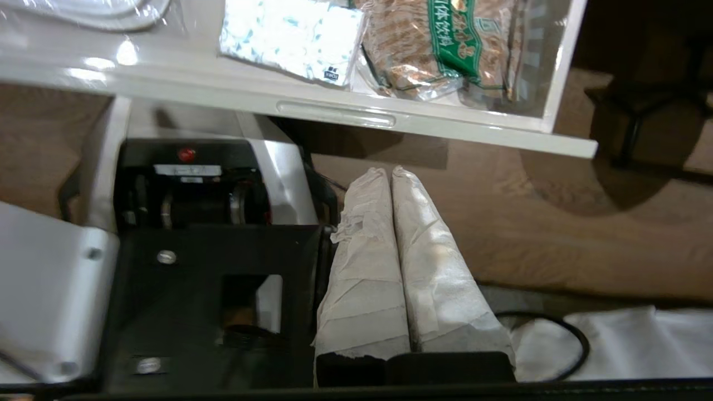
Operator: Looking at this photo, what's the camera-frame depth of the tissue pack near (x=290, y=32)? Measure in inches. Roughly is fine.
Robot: Around 19 in.
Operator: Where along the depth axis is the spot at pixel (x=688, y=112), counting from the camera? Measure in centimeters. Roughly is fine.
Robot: 96 cm, roughly.
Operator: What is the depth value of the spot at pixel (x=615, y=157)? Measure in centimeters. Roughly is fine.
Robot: 98 cm or so.
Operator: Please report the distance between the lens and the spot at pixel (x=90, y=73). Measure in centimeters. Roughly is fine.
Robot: Around 35 cm.
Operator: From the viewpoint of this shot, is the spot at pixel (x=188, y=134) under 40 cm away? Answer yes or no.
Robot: no
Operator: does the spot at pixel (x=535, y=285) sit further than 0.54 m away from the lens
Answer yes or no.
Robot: yes
